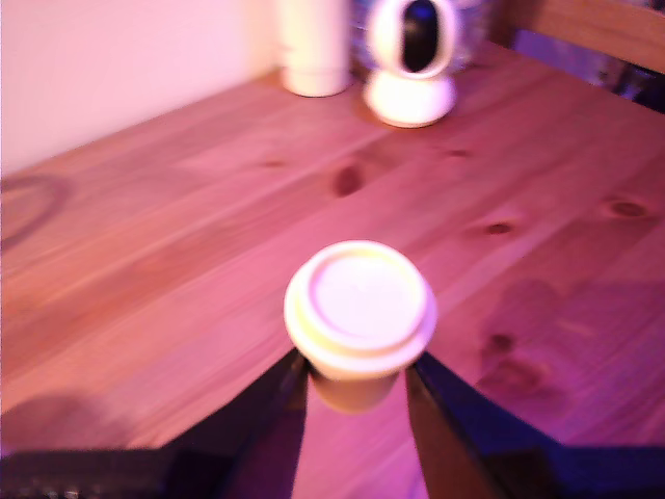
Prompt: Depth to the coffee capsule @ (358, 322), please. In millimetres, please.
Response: 107

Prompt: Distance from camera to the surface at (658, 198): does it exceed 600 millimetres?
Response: Nope.

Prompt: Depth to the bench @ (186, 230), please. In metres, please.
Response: 0.384

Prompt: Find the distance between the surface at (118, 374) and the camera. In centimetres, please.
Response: 30.1

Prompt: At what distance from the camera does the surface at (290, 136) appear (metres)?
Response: 0.464

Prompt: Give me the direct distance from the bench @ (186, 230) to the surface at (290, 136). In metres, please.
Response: 0.146

